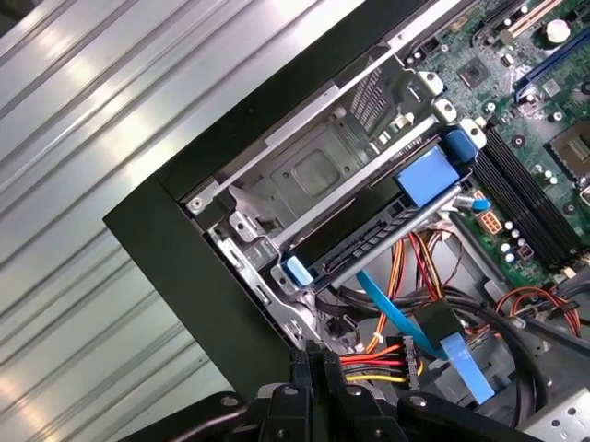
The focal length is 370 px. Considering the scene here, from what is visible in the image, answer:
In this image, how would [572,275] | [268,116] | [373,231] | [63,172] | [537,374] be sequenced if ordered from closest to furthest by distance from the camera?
1. [268,116]
2. [373,231]
3. [537,374]
4. [572,275]
5. [63,172]

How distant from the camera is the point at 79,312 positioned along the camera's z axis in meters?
0.36

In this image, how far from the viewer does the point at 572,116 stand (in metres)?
0.32

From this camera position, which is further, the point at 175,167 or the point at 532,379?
the point at 532,379

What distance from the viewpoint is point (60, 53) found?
13.99 inches

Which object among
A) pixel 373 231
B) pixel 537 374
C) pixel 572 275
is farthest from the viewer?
pixel 572 275

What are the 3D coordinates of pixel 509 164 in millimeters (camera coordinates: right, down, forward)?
(186, -54, 314)

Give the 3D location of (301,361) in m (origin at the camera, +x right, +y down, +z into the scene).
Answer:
(0.003, 0.051, 0.136)

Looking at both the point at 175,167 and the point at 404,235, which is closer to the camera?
the point at 175,167

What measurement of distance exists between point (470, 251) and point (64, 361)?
0.41 meters

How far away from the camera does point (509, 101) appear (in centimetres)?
31.9

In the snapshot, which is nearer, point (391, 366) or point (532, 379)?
point (391, 366)

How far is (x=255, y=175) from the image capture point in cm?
33.8

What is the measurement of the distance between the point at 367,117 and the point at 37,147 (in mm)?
323

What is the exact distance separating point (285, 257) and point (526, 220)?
24.1 cm

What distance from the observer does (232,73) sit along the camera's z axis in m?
0.35

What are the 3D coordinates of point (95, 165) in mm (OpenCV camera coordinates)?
(-198, -60, 359)

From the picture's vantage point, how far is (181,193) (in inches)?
6.98

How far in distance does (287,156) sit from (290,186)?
0.094ft

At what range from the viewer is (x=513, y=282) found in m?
0.32

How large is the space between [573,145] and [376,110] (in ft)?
0.63

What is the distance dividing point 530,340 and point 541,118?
0.19 m

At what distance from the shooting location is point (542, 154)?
1.044 feet
